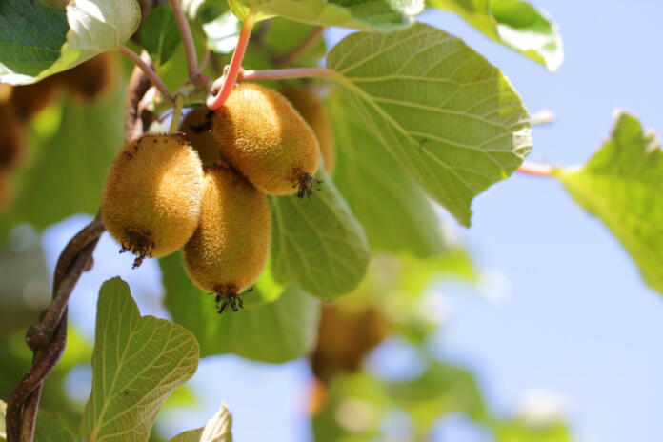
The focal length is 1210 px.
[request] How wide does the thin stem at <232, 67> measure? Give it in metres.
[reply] 0.005 m
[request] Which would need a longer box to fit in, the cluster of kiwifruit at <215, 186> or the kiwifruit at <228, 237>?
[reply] the cluster of kiwifruit
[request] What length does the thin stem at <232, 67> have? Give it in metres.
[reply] 0.050 m
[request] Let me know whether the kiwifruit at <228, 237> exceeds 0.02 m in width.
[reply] yes
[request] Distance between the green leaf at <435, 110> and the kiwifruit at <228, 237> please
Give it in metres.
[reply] 0.150 m
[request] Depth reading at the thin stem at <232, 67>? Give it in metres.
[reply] 0.577 m
